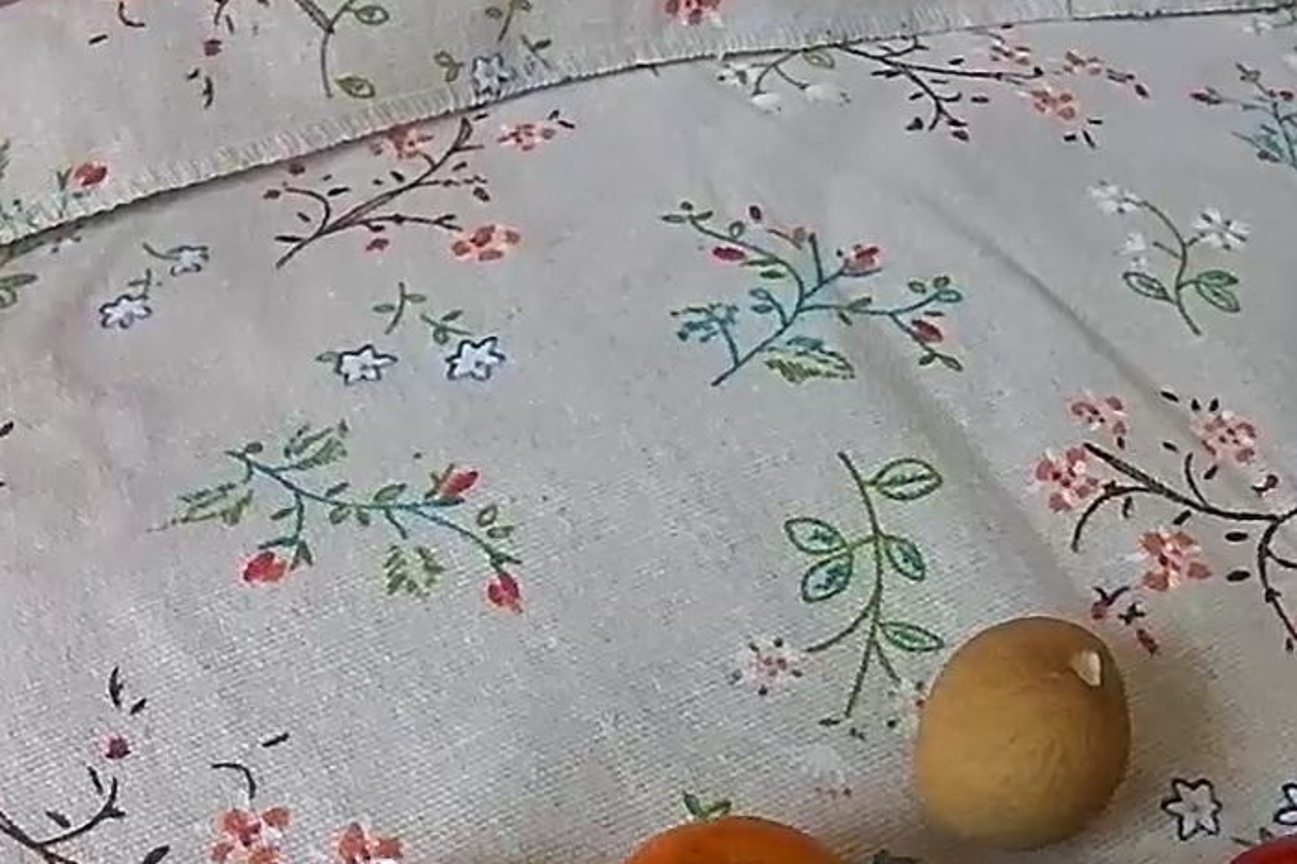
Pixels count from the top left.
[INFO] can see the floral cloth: yes
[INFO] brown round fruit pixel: column 1024, row 731
